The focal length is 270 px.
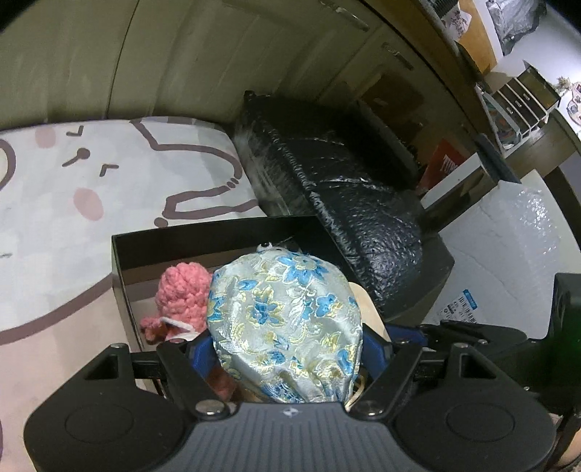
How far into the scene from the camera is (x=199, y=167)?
316 mm

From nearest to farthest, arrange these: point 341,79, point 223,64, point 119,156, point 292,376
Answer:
point 292,376
point 119,156
point 223,64
point 341,79

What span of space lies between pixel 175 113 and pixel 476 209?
493 millimetres

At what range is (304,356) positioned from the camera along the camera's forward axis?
11.8cm

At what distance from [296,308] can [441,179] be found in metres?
0.49

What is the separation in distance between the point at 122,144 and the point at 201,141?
0.375 feet

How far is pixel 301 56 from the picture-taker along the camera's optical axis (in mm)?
328

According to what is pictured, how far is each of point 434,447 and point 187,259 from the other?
217 mm

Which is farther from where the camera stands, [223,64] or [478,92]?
[478,92]

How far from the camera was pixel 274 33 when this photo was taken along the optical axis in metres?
0.27

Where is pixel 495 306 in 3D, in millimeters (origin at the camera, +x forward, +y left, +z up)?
(328, -312, -62)

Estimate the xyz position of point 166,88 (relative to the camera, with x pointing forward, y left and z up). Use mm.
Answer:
(284, 171, 244)

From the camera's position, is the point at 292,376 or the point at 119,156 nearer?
the point at 292,376

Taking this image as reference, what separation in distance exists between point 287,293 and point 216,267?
0.13 meters

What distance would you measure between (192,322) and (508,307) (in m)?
0.41

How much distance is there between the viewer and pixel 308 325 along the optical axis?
12.5 cm

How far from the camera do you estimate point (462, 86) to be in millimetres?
481

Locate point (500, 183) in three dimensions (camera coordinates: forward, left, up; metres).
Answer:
(0.318, -0.328, 0.130)

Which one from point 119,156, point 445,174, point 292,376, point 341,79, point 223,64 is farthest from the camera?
point 445,174

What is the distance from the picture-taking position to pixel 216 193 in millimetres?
310

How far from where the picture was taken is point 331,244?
0.877ft

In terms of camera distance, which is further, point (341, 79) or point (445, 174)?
point (445, 174)

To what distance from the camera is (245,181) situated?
352 mm
